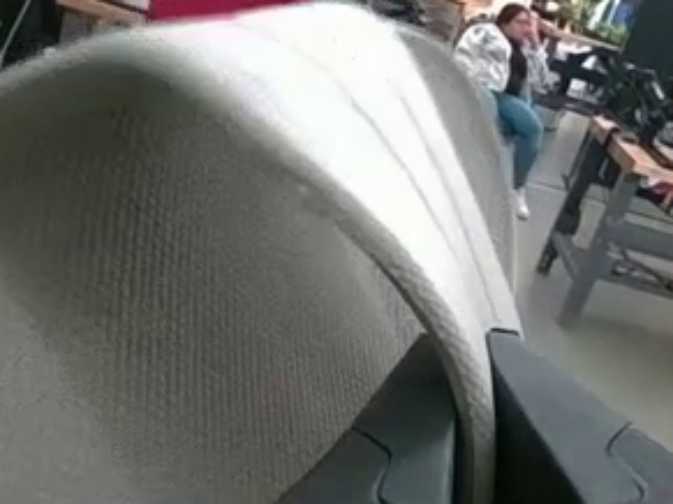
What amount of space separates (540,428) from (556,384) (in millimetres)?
13

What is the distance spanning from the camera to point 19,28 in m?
3.020

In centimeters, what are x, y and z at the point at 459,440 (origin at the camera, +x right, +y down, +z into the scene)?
(1.3, 1.9, 7.7)

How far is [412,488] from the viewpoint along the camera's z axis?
63 millimetres

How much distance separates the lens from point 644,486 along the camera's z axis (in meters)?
0.061

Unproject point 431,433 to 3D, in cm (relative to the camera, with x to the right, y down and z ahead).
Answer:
(0.9, 1.8, 7.3)

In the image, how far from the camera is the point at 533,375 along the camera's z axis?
3.45 inches

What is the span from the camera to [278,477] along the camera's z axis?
136 millimetres

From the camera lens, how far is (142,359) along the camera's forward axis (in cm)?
13.8

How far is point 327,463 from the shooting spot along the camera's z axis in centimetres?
6.8

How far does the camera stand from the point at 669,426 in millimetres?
2797

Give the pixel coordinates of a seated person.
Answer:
(521, 63)
